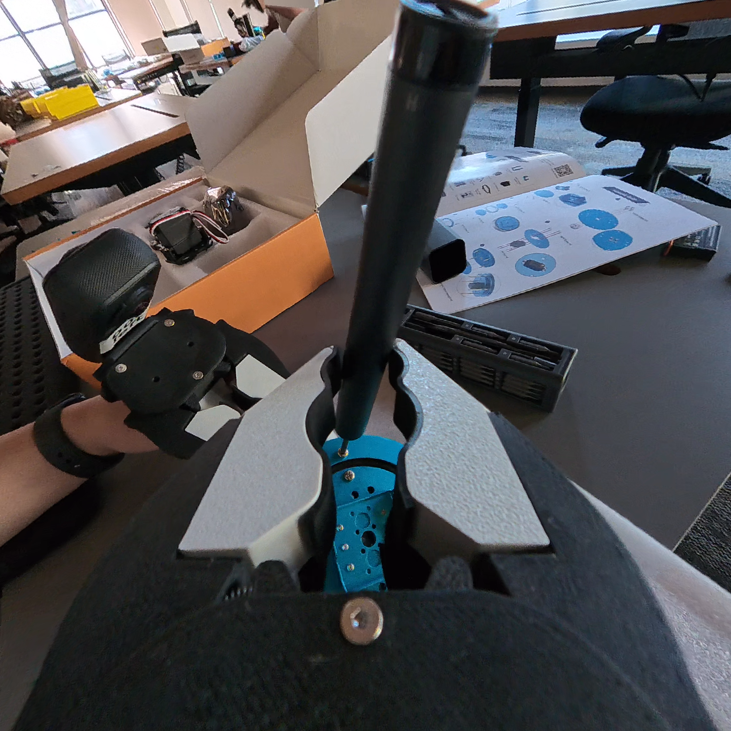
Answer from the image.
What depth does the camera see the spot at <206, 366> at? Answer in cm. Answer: 22.6 centimeters
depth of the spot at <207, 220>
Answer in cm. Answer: 41.8 centimeters
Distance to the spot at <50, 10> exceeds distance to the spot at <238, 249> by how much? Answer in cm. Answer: 465.8 centimeters
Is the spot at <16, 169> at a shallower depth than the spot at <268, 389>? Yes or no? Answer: No
